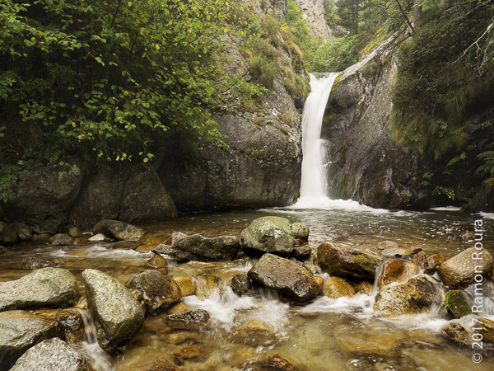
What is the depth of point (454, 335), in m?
3.041
